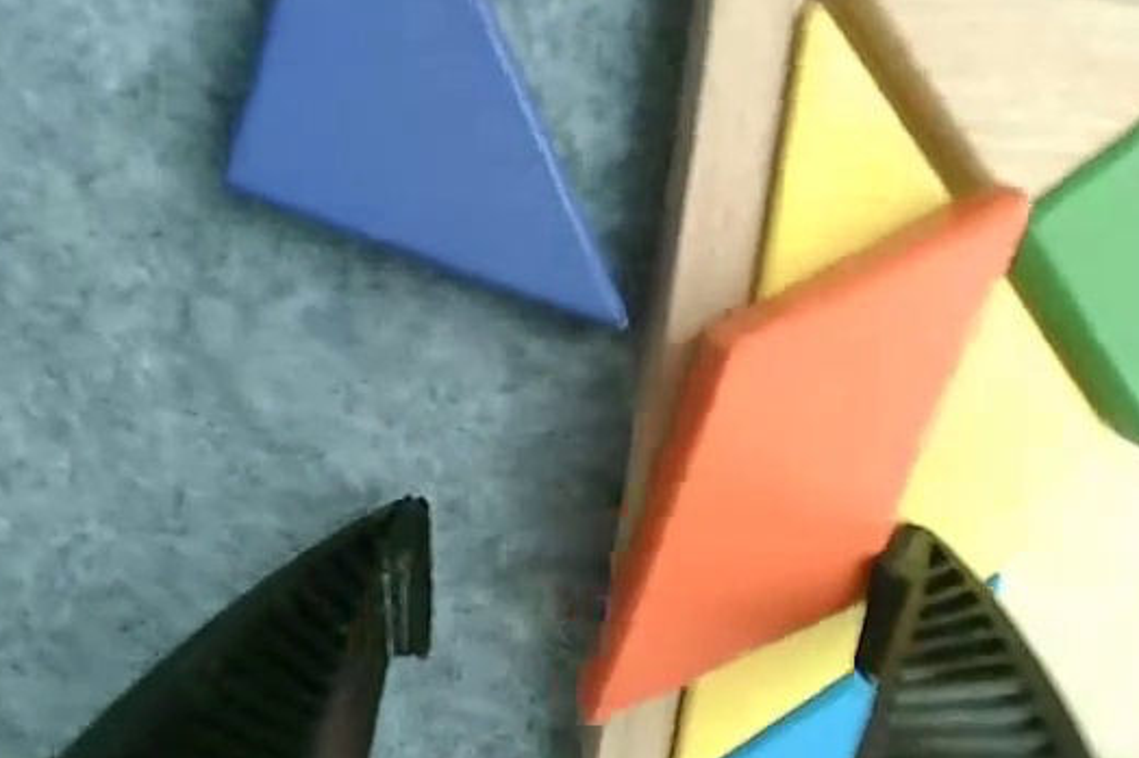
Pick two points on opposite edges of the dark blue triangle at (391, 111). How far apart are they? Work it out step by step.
Physical size ≈ 3.2 cm
Opposite edges: (232, 182), (510, 59)
Size in the image = √((510 - 232)² + (182 - 59)²) = 304 px
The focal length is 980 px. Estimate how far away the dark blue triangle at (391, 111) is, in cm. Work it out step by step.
Distance from the camera = focal length × physical size / size in the image = 980 × 3.2 / 304 = 10.3 cm
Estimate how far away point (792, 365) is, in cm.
10.2
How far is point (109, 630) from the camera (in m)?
0.127
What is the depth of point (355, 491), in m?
0.123
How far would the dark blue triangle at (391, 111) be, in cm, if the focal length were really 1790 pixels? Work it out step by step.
Distance from the camera = focal length × physical size / size in the image = 1790 × 3.2 / 304 = 18.8 cm
